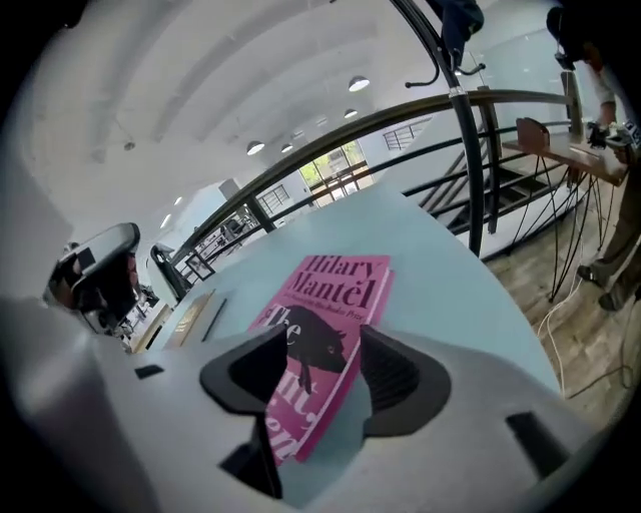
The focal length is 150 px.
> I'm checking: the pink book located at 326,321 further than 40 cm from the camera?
No.
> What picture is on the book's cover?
A dark animal, like a pig
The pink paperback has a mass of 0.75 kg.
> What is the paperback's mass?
0.75 kg
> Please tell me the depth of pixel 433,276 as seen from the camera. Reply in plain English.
Measured from the camera, pixel 433,276 is 16.7 cm away.
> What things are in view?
Book, tables, railing, chair, lamps, cables, gripper, person
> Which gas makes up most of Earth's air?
Nitrogen
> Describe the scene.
A gripper reaches over a pale blue table beside a curved dark railing, with a pink paperback between its jaws. To the right, someone stands near a wooden table with thin metal legs. The white room beyond has hanging lamps and a bright window.
